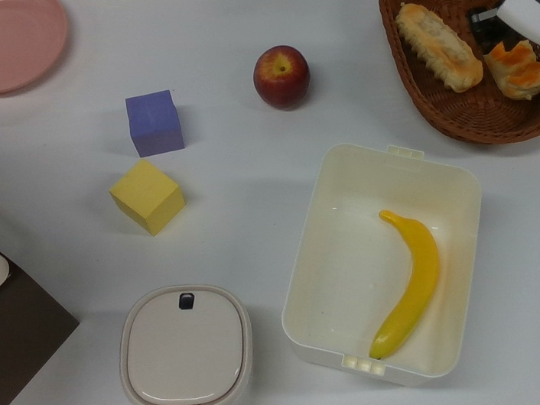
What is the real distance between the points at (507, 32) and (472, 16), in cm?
4.9
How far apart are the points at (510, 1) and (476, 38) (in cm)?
14.8
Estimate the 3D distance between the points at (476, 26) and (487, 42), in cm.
6.4
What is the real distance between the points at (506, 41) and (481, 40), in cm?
7.3
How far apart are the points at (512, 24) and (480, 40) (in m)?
0.152
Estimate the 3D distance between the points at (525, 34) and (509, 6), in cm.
3.3
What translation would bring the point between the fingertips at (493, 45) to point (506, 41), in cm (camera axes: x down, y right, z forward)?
-0.4, 1.5, -0.6
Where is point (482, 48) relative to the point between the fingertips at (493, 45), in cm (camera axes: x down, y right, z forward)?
0.7, -1.9, -1.6
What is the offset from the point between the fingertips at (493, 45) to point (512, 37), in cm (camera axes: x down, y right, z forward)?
-0.6, 1.7, -2.4
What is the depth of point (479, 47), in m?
0.865
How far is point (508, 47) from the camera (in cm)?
87.6
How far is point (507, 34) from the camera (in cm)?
80.6
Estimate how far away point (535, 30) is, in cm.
66.7
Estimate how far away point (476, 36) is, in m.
0.807
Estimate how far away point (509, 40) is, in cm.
87.0
